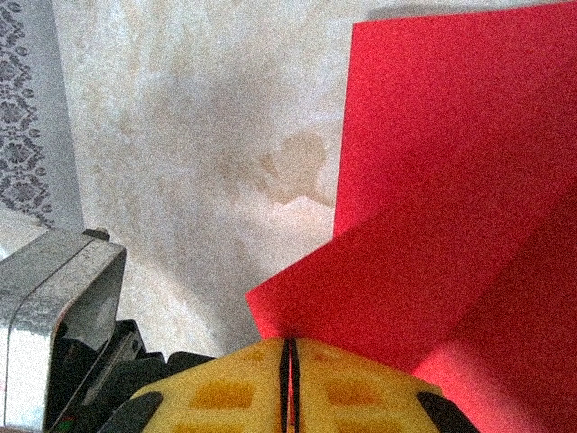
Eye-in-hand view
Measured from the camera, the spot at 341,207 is 11.3 cm away.
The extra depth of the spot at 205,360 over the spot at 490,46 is 7.9 cm.
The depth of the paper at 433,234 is 7.5 cm.
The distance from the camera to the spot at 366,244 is 8.3 cm.
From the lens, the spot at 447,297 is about 7.9 cm away.
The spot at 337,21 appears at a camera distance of 10.8 cm.
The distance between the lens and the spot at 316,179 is 12.6 cm.
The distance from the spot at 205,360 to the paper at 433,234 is 11.6 cm.
